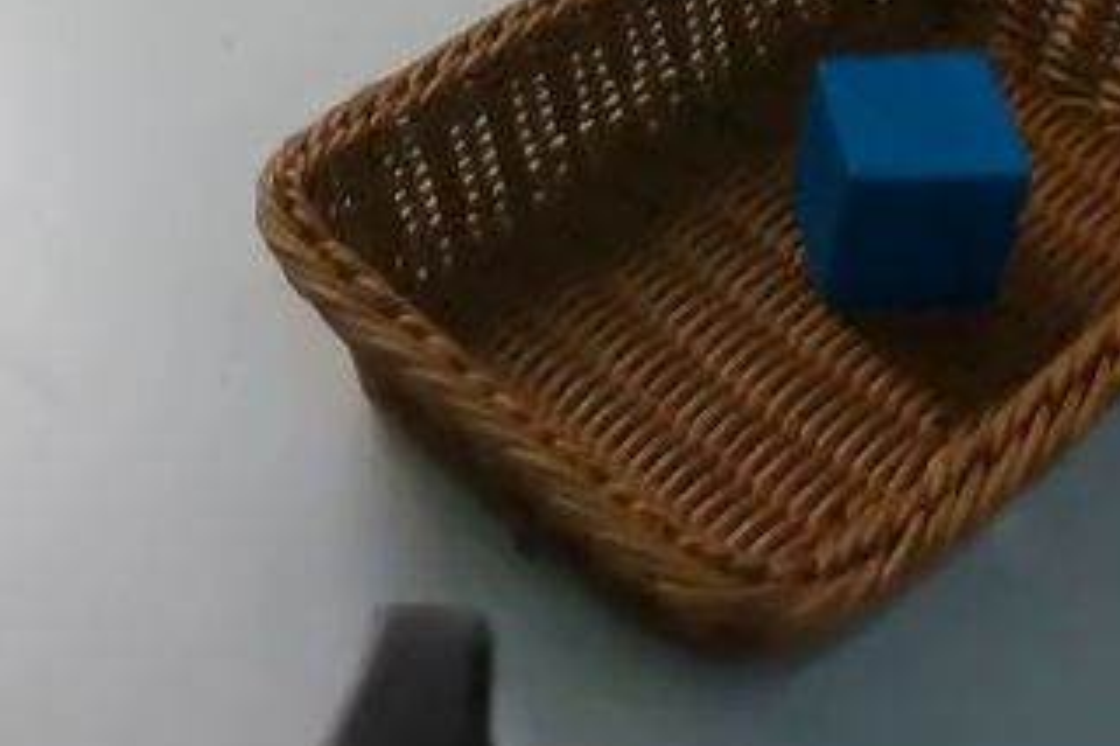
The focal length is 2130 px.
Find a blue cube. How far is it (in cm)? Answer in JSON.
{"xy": [911, 162], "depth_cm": 55.7}
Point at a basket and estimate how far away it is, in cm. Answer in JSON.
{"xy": [544, 232], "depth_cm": 60.7}
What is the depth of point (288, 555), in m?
0.540
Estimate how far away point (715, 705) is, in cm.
51.3
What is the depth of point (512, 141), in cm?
59.7
